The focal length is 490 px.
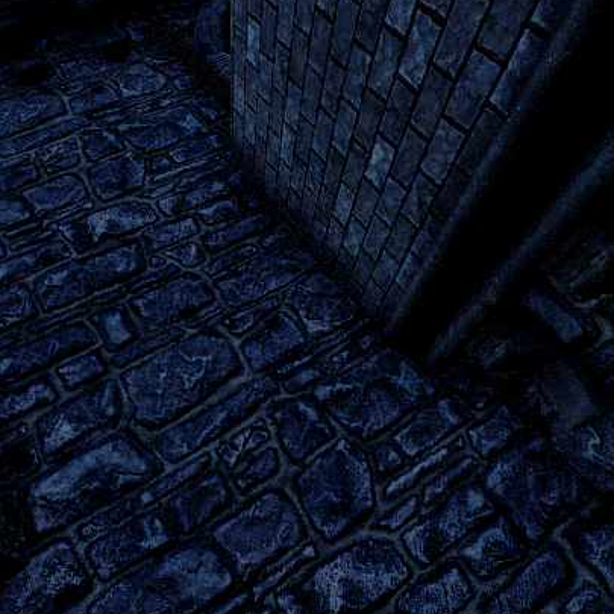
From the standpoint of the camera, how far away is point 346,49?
116 inches

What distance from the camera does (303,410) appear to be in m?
3.75

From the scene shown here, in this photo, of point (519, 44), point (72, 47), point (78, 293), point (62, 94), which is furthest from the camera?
point (72, 47)

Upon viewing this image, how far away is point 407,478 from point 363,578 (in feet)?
2.44

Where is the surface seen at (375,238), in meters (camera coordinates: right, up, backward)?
(0.48, 0.50, -3.62)

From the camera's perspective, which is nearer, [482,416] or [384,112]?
[384,112]

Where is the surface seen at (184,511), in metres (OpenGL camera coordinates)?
(-0.85, -1.40, -3.26)

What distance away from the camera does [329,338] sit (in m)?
4.10

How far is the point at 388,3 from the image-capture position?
2551 millimetres

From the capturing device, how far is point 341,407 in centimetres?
381

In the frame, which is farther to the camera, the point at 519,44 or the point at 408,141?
the point at 408,141

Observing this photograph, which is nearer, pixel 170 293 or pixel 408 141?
pixel 408 141

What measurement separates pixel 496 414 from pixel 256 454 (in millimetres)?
1912

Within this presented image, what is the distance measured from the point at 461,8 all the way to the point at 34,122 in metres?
4.54

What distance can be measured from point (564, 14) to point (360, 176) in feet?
5.29

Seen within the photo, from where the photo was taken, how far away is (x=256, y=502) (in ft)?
11.0

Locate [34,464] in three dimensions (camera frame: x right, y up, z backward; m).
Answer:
(-1.93, -1.11, -3.26)

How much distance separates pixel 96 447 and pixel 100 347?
80 cm

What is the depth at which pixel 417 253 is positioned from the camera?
10.9 feet

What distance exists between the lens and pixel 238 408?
368cm

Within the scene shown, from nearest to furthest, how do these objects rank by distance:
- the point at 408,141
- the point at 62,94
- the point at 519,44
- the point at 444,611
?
1. the point at 519,44
2. the point at 408,141
3. the point at 444,611
4. the point at 62,94

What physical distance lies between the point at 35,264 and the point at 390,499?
3.49 m

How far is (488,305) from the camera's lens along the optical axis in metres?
3.12
